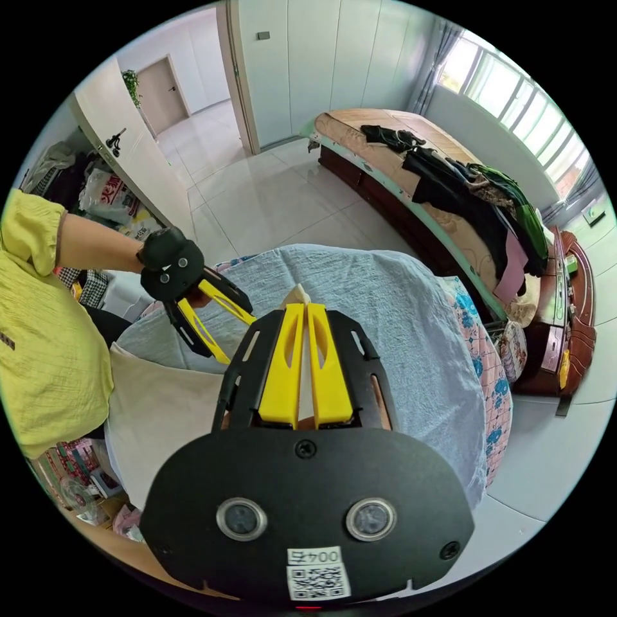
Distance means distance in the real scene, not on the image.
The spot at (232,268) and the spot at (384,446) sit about forty-eight centimetres from each other.
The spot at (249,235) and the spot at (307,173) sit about one hundred four centimetres from each other.
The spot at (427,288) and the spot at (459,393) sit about thirty-four centimetres from each other.
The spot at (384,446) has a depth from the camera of four centimetres.
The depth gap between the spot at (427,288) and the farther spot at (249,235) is one hundred fourteen centimetres.
